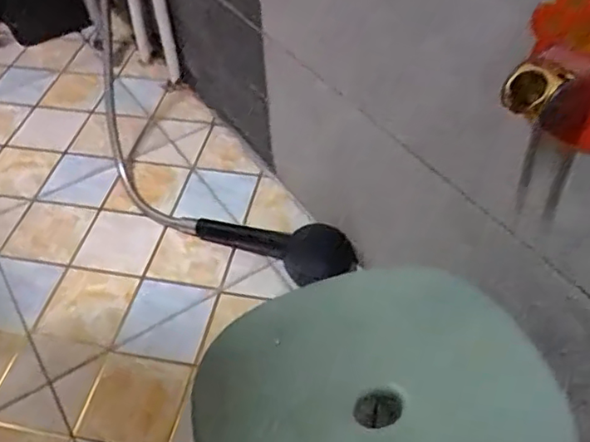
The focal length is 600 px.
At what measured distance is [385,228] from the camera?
665 millimetres

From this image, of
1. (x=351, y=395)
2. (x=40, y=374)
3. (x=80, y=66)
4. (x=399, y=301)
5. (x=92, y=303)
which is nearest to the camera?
(x=351, y=395)

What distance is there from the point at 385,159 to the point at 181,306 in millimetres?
325

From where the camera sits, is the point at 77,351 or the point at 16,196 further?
the point at 16,196

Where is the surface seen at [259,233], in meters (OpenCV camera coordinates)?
(-0.047, 0.016, 0.792)

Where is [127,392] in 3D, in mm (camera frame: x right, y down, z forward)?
(-188, 193, 671)

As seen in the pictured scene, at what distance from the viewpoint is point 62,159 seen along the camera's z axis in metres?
0.933

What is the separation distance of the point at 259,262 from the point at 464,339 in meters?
0.379

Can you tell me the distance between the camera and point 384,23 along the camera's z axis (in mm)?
638

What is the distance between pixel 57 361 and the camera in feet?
2.322

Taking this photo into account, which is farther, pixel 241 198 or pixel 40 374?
pixel 241 198

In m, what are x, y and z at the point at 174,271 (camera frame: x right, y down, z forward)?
(-0.160, 0.067, 0.794)

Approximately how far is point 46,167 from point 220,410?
2.142 feet

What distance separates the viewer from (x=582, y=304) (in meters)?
0.463

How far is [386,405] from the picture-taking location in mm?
427

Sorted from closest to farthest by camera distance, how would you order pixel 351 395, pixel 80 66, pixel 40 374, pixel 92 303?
pixel 351 395
pixel 40 374
pixel 92 303
pixel 80 66

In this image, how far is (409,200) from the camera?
0.622 m

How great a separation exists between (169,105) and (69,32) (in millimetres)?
320

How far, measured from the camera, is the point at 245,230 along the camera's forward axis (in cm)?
80.2

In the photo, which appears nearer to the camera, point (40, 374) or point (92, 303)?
point (40, 374)

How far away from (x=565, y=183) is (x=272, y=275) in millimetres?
426

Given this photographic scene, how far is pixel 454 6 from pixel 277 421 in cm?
38.7

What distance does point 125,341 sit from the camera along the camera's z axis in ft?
2.387
